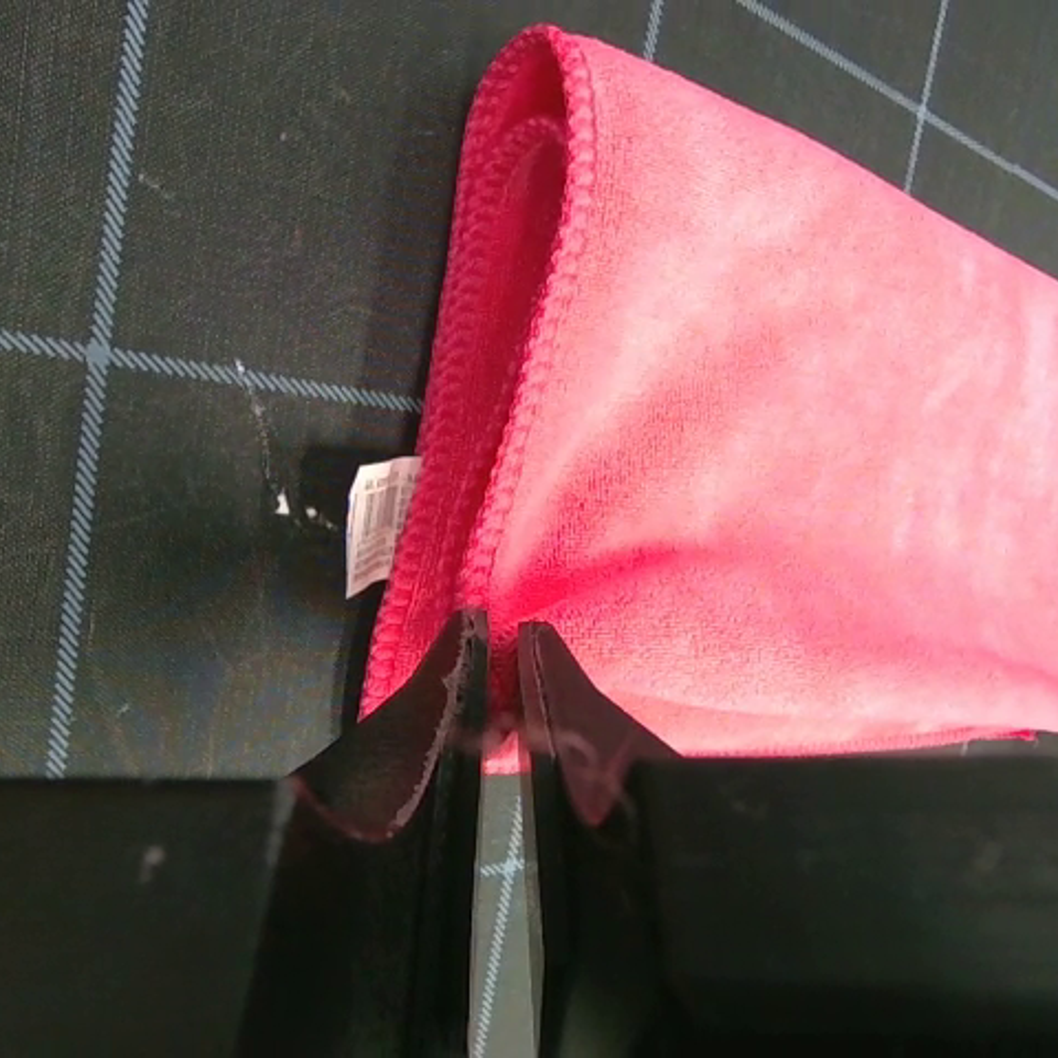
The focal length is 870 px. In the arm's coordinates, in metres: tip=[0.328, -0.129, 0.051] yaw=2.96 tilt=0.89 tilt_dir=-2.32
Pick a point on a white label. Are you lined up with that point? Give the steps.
White label: pixel (382, 490)
Spot straight below the gripper: (437, 612)
Gap right in the image ≈ -0.007 m
Gap up in the image ≈ 0.024 m
Image right, in the arm's axes = (cos(yaw), sin(yaw)) = (cos(2.96), sin(2.96)) = (-0.984, 0.181)
Image up, in the arm's axes = (-sin(yaw), cos(yaw)) = (-0.181, -0.984)
Move = gap right × image right + gap up × image up = -0.007 × (-0.984, 0.181) + 0.024 × (-0.181, -0.984) = (0.003, -0.025) m
New position = tip + move = (0.328, -0.129) + (0.003, -0.025) = (0.331, -0.154) m
Distance to move = √(0.003² + (-0.025)²) = 0.025 m
Lined up (within 0.02 m)? 0.025 ≥ 0.02, so no
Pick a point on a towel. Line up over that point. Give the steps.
Towel: pixel (814, 463)
Spot straight below the gripper: (437, 612)
Gap right in the image ≈ 0.109 m
Gap up in the image ≈ 0.025 m
Image right, in the arm's axes = (cos(yaw), sin(yaw)) = (cos(2.96), sin(2.96)) = (-0.984, 0.181)
Image up, in the arm's axes = (-sin(yaw), cos(yaw)) = (-0.181, -0.984)
Move = gap right × image right + gap up × image up = 0.109 × (-0.984, 0.181) + 0.025 × (-0.181, -0.984) = (-0.112, -0.005) m
New position = tip + move = (0.328, -0.129) + (-0.112, -0.005) = (0.216, -0.134) m
Distance to move = √((-0.112)² + (-0.005)²) = 0.112 m
Lined up already (within 0.02 m)? 0.112 ≥ 0.02, so no
